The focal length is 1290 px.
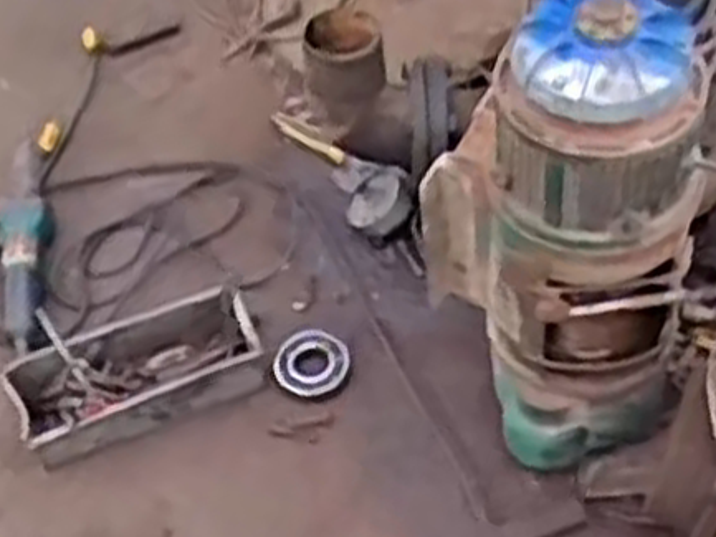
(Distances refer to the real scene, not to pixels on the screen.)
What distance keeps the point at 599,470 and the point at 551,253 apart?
13.77 inches

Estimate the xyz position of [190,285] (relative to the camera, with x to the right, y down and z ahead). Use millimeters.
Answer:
(-219, 23, 1727)

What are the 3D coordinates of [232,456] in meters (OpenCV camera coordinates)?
(-0.160, 0.240, 1.646)

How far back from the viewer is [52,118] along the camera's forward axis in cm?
198.3

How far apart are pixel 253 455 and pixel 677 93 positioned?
2.494ft

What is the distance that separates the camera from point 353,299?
1705 millimetres

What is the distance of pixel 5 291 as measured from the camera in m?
1.753

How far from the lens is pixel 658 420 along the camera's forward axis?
5.108ft

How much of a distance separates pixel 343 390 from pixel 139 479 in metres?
0.277

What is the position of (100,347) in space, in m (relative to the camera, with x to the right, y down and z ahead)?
(-0.322, 0.101, 1.641)

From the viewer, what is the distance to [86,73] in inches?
81.14

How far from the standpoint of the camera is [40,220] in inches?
71.25

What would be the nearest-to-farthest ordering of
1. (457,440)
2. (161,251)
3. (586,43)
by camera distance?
(586,43), (457,440), (161,251)

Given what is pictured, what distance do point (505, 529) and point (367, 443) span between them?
229 millimetres

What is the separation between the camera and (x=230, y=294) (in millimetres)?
1704

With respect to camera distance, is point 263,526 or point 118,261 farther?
point 118,261

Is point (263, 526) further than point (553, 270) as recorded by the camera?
Yes

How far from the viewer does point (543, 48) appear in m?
1.159

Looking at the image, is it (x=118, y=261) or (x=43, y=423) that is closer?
(x=43, y=423)

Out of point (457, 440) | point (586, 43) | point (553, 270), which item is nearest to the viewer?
point (586, 43)

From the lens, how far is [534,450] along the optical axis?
150.8 cm

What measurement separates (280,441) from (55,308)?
365 mm

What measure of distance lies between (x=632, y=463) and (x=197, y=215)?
74.9cm
